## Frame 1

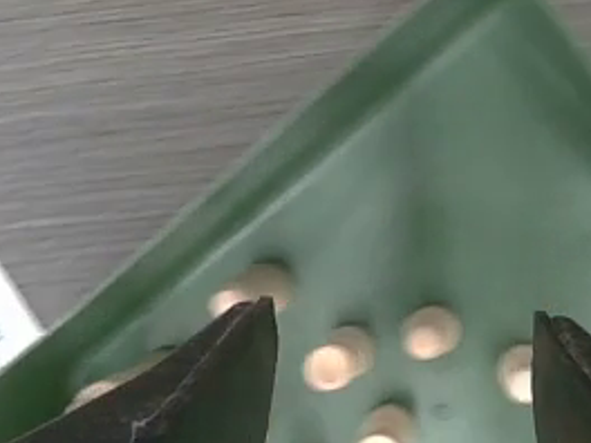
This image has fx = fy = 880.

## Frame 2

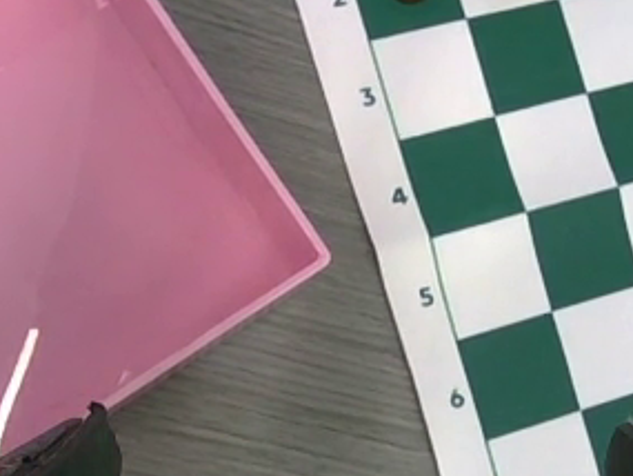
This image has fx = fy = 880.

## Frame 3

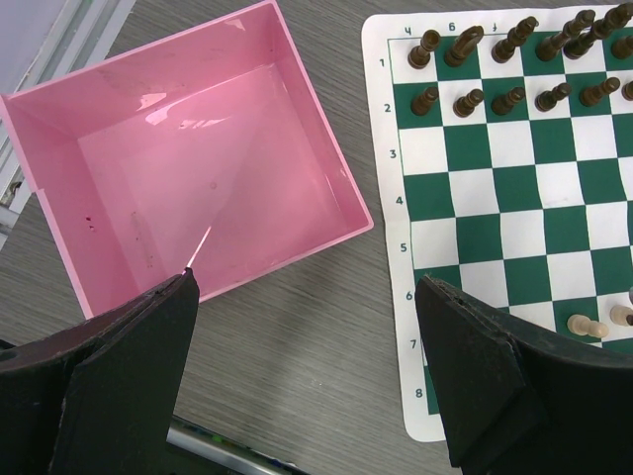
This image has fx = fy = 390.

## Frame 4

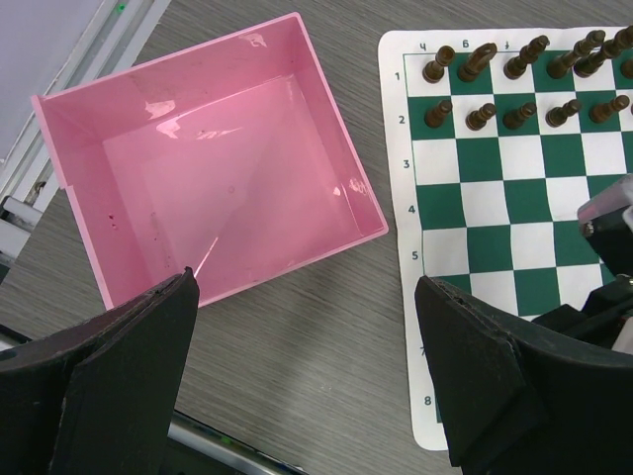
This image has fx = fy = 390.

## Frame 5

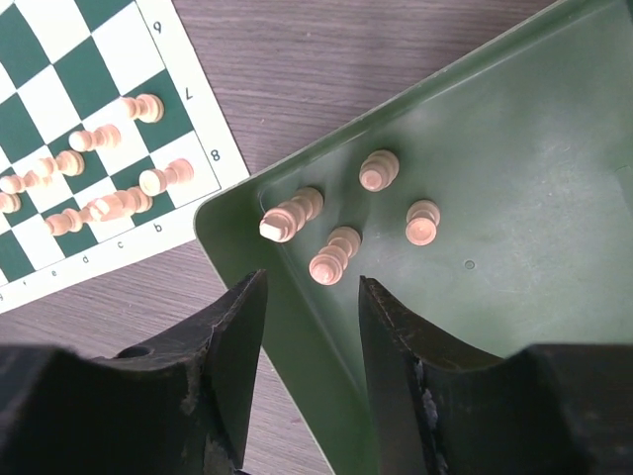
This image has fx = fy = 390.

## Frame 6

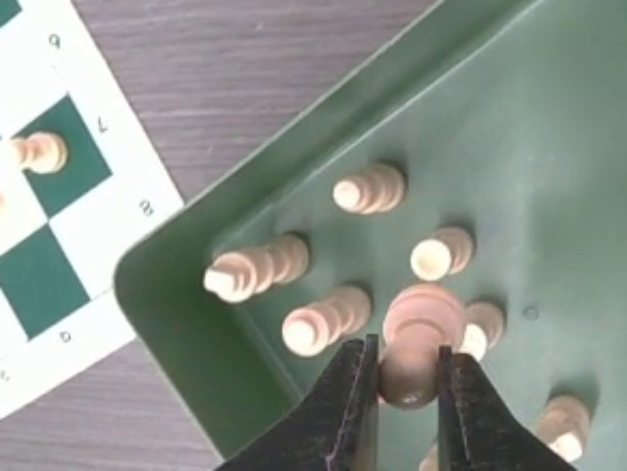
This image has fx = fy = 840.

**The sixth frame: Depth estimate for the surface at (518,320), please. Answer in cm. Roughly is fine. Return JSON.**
{"estimate_cm": 29}

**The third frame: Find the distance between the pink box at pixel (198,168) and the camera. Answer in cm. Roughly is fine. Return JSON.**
{"estimate_cm": 29}

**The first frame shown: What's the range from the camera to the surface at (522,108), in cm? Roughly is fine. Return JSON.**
{"estimate_cm": 26}

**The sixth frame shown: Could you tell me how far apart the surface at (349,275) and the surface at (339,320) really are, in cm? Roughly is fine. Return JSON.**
{"estimate_cm": 3}

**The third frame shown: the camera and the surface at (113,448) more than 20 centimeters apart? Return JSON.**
{"estimate": false}

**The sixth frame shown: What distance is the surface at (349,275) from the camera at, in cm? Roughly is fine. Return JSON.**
{"estimate_cm": 31}

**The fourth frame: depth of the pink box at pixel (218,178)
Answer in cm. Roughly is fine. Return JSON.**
{"estimate_cm": 30}

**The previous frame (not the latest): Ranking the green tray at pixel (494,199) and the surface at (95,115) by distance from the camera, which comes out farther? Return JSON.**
{"estimate": "surface at (95,115)"}

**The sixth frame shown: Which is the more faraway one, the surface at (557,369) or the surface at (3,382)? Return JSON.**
{"estimate": "surface at (3,382)"}

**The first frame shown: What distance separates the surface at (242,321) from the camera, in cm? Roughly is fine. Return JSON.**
{"estimate_cm": 14}

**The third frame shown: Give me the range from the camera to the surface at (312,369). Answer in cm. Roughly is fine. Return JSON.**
{"estimate_cm": 29}

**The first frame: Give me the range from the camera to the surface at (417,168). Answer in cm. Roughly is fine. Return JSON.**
{"estimate_cm": 27}

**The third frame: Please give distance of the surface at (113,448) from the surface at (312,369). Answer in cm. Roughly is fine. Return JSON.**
{"estimate_cm": 22}

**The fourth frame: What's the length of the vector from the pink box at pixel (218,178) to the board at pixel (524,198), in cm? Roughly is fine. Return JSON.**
{"estimate_cm": 25}

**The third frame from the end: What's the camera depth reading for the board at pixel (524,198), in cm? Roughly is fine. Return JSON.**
{"estimate_cm": 31}

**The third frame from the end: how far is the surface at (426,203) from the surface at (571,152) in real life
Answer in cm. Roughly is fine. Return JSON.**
{"estimate_cm": 13}

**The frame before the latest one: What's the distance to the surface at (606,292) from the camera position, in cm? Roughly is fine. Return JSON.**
{"estimate_cm": 19}

